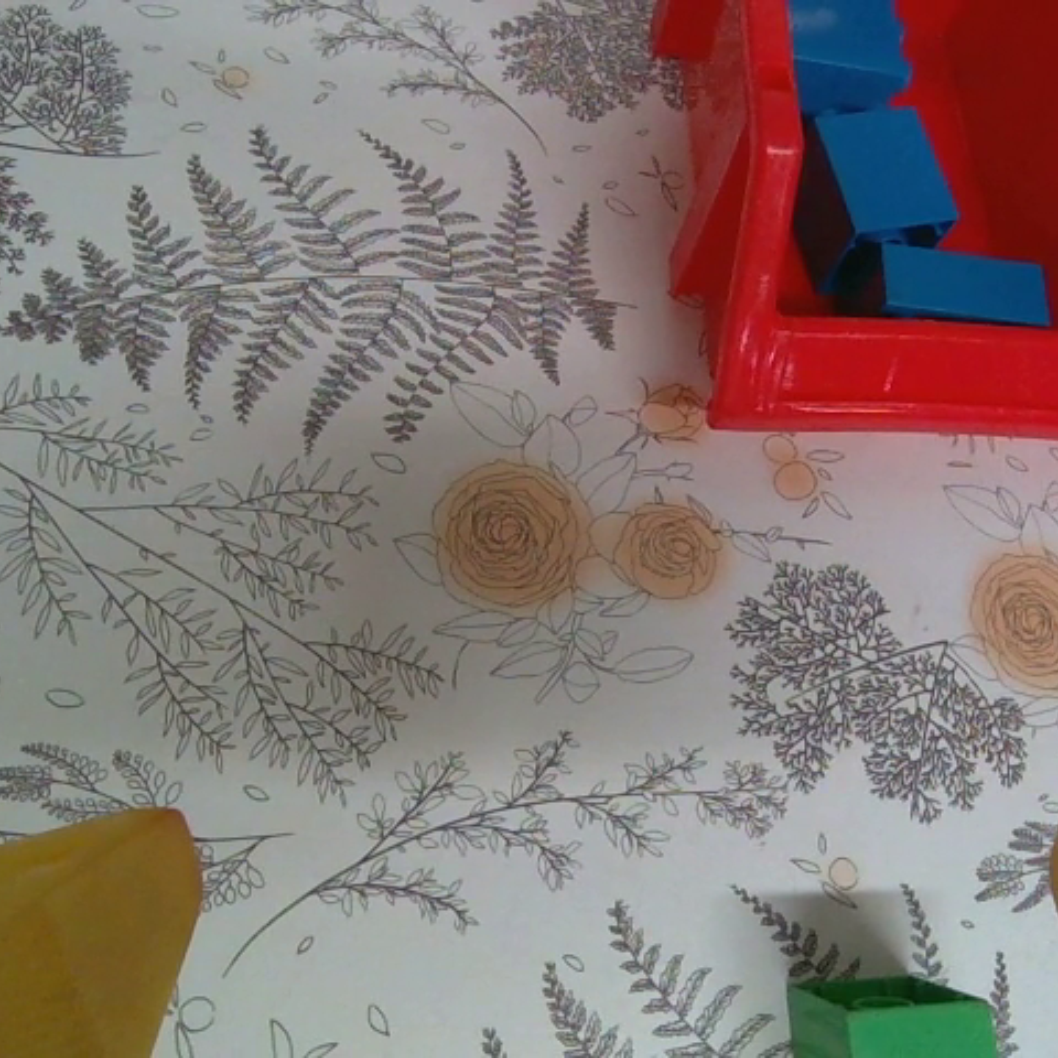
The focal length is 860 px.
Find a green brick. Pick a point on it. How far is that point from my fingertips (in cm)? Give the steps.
Where the fingertips would meet: at (623, 844), depth ≈ 9.4 cm
Green brick: at (891, 1021), depth ≈ 16.9 cm
Ahead = object depth - fingertip depth = 16.9 - 9.4 = 7.5 cm
Right of the fingertips ≈ 5.5 cm
Down from the fingertips ≈ 6.3 cm
Straight-line distance = √(ahead² + right² + down²) = √(7.5² + 5.5² + 6.3²) = 11.2 cm
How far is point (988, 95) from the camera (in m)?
0.28
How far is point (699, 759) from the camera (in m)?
0.21
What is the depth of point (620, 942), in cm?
19.4
